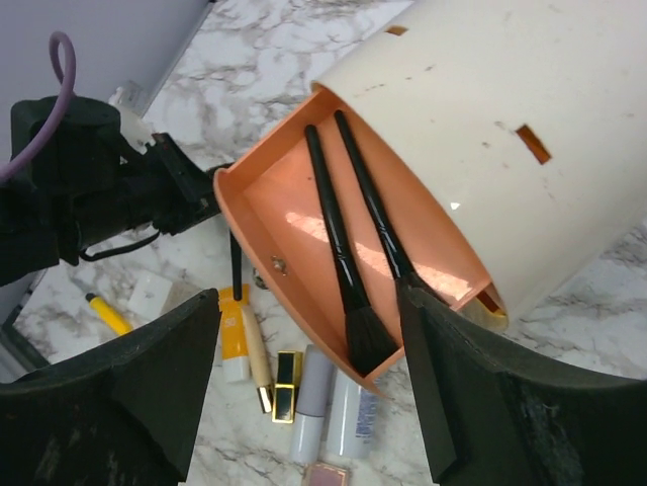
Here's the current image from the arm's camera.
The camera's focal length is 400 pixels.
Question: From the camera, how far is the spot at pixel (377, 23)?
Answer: About 56.3 centimetres.

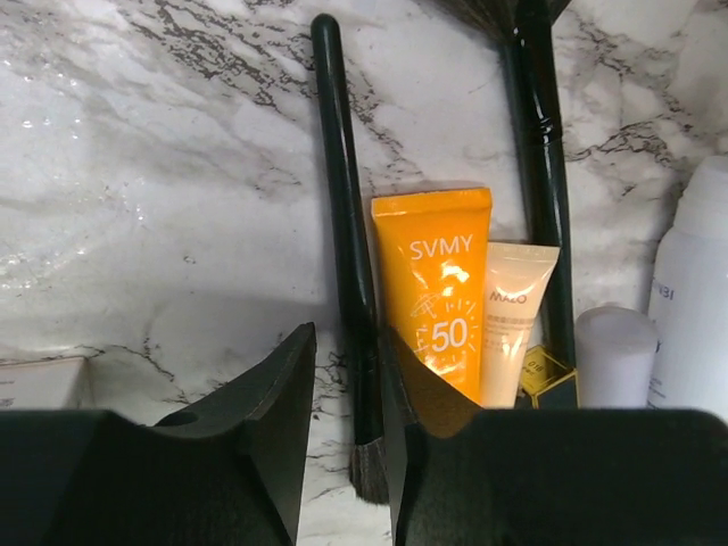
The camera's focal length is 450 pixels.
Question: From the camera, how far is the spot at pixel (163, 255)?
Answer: About 12.9 centimetres.

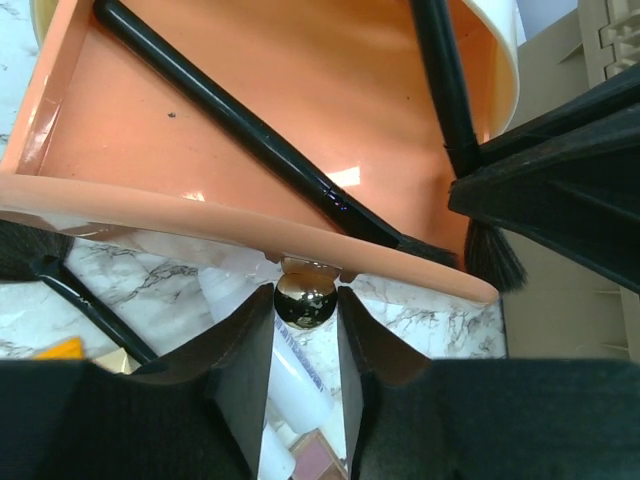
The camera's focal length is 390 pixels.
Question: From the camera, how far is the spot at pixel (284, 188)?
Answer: About 17.4 centimetres.

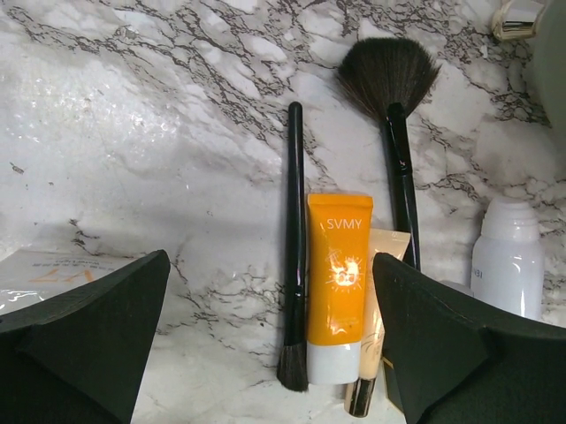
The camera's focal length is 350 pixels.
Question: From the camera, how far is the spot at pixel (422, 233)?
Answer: About 24.4 centimetres.

